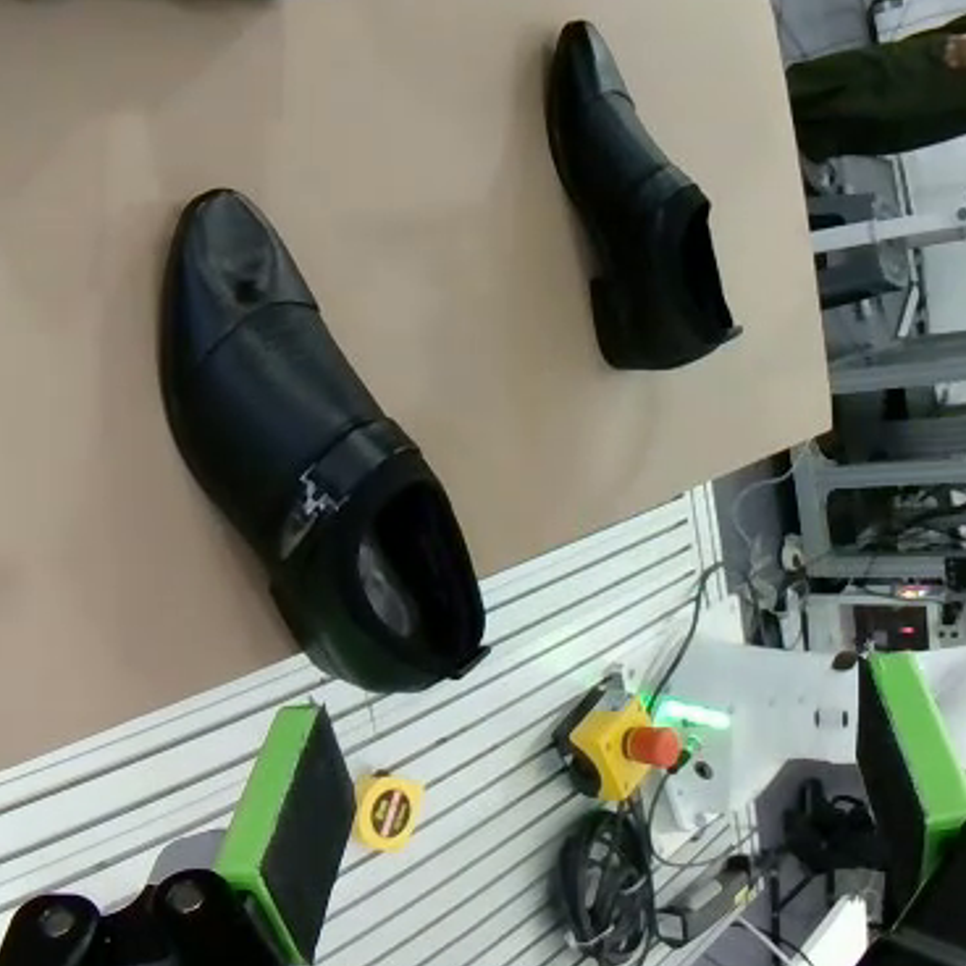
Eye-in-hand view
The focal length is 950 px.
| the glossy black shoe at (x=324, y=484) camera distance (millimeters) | 429 |
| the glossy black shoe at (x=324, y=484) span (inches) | 10.0 |
